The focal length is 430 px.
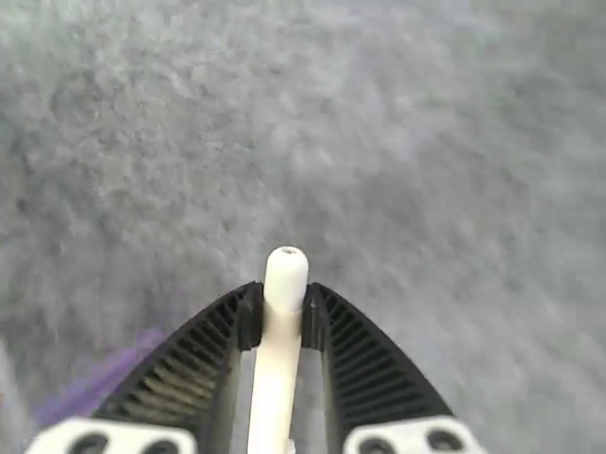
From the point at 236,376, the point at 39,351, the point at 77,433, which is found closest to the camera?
the point at 77,433

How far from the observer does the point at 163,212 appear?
142 millimetres

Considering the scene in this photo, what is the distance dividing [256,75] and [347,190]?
0.046 metres

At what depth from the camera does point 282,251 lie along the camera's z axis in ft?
0.399

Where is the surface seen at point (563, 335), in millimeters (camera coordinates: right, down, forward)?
(81, 35, 138)

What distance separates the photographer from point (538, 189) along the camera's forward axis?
5.20 inches

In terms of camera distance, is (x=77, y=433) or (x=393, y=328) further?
(x=393, y=328)

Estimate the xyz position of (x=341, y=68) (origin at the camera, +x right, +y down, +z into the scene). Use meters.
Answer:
(0.009, -0.049, 0.132)

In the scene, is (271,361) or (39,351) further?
(39,351)

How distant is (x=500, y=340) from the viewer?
139 mm

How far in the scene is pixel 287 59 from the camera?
0.434 feet

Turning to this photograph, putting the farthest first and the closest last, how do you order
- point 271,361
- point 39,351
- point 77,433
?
point 39,351
point 271,361
point 77,433

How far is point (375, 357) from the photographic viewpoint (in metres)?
0.100

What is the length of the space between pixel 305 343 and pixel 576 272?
88mm

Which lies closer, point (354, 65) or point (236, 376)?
point (236, 376)

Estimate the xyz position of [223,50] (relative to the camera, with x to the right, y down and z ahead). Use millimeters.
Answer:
(-28, -55, 133)

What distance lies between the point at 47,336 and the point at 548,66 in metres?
0.186

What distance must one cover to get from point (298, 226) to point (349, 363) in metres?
0.053

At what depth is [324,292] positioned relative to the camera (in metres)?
0.127

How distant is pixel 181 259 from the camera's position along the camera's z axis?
0.471ft

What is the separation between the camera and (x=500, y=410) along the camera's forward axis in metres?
0.142

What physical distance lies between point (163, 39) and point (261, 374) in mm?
108

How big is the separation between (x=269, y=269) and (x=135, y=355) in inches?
2.53
